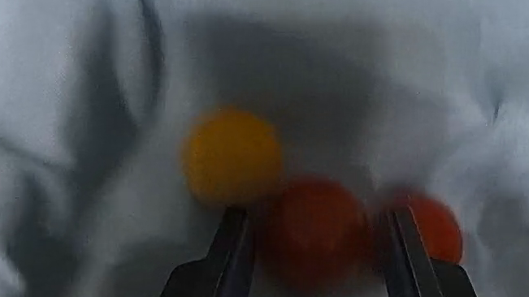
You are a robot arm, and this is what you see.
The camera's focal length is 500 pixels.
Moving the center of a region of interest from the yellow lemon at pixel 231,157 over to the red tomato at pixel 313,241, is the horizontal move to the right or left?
Right
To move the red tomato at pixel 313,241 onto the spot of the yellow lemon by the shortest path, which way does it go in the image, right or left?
Left
